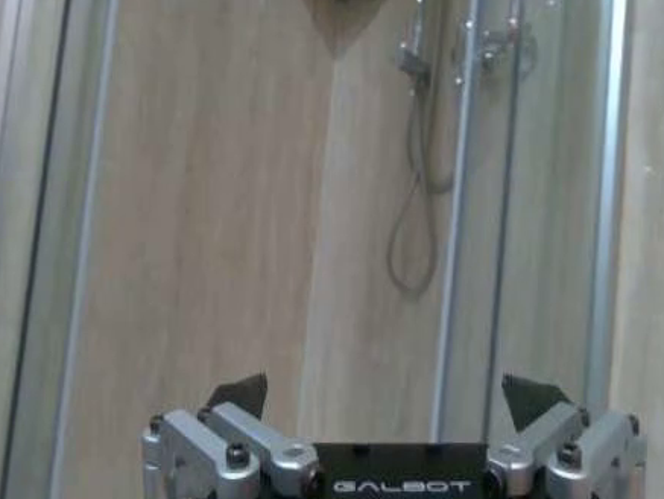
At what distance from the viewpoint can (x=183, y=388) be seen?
1224 millimetres

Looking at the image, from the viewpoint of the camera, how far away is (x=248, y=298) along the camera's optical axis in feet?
4.340

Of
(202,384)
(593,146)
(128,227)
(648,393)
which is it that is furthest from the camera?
(202,384)

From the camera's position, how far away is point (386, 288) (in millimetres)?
1272

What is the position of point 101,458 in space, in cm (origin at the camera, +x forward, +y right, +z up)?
(111.2, -50.2, -34.0)

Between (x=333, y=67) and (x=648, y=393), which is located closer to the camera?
(x=648, y=393)

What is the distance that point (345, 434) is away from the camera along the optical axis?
1318mm

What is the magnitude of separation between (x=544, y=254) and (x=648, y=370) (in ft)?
0.804

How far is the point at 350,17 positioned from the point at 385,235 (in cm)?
52.8

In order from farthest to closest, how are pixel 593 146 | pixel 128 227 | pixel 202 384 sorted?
1. pixel 202 384
2. pixel 128 227
3. pixel 593 146

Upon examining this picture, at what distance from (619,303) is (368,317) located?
23.99 inches

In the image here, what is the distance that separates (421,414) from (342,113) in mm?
682

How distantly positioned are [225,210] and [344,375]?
0.454 metres

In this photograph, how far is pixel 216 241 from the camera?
1260 millimetres

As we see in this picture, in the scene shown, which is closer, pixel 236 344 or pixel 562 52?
pixel 562 52

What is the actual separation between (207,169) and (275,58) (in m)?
0.311

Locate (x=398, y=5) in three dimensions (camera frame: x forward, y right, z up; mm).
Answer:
(1333, 185, 506)

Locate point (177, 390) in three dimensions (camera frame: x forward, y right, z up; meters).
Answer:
(1.214, -0.370, -0.252)

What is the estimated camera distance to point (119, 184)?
1.109 m

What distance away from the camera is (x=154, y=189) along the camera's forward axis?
115.8 cm

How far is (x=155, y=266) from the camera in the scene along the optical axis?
1169 mm

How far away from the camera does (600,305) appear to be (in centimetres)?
88.2

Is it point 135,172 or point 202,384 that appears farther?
point 202,384
